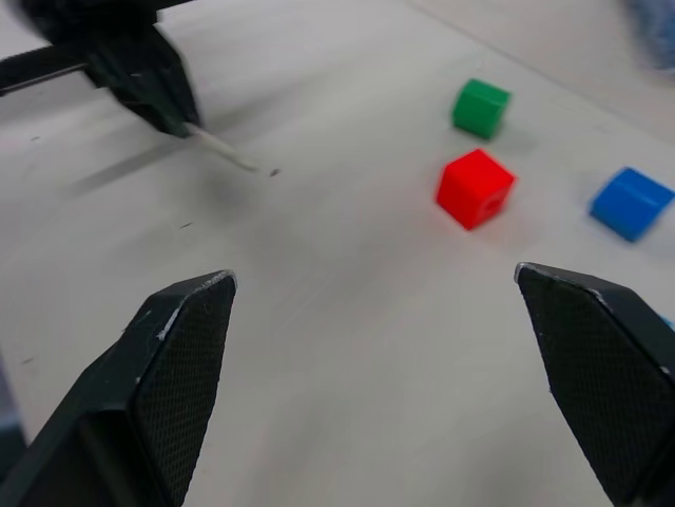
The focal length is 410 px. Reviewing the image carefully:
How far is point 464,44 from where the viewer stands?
355 millimetres

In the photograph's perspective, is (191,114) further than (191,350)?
Yes

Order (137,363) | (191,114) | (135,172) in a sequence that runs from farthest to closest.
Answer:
(135,172) > (191,114) > (137,363)

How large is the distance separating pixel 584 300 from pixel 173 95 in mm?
174

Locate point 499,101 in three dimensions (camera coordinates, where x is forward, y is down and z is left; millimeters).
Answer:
(262, -94, -103)

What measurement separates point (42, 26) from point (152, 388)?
19.1 centimetres

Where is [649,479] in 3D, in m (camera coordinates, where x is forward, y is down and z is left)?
(0.062, 0.034, -0.047)

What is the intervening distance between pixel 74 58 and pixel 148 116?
4.3 centimetres

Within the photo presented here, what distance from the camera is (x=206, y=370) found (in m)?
0.08

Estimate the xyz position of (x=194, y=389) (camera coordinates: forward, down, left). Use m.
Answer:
(0.075, 0.025, 0.026)

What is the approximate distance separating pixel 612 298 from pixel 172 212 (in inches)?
8.62

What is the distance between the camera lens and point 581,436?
0.08 meters

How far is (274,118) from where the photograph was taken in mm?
285

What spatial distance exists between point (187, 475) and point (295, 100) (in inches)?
10.67

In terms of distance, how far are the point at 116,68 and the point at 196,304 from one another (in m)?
0.15

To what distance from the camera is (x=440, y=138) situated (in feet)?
0.90

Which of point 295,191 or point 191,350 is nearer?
point 191,350

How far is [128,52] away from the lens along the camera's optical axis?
17.6 centimetres

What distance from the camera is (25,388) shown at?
0.18 m

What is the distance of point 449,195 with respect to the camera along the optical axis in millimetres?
230

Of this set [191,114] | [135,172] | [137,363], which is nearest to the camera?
[137,363]

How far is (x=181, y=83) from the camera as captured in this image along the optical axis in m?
0.18

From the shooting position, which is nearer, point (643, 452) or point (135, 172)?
point (643, 452)
